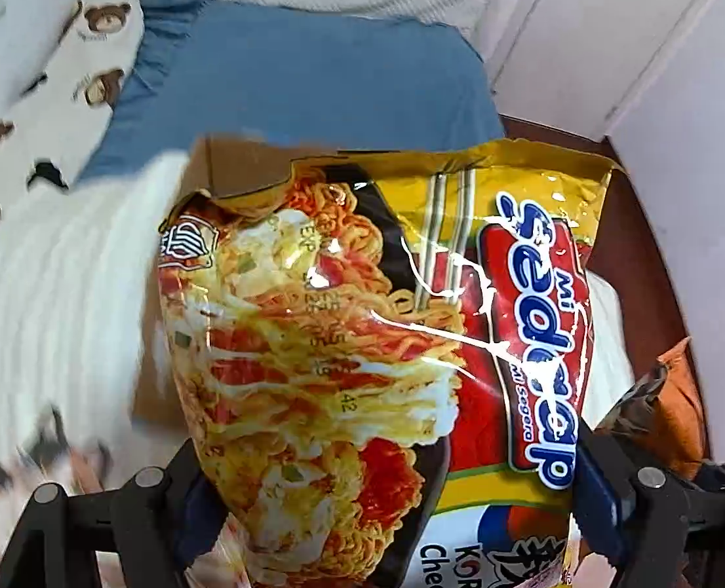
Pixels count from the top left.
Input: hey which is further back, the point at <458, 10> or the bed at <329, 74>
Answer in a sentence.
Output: That's the point at <458, 10>.
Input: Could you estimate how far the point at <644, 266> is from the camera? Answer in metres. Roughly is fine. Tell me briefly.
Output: Depth: 1.6 meters.
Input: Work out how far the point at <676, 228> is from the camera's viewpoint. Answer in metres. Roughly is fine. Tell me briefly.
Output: About 1.5 meters.
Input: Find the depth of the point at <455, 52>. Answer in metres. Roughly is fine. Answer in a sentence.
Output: Its depth is about 1.2 meters.
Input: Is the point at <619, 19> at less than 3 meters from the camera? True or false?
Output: true
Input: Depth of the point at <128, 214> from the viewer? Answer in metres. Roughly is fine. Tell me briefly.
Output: 0.3 meters from the camera.
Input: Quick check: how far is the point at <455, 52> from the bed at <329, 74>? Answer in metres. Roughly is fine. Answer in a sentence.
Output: My estimate is 0.5 meters.
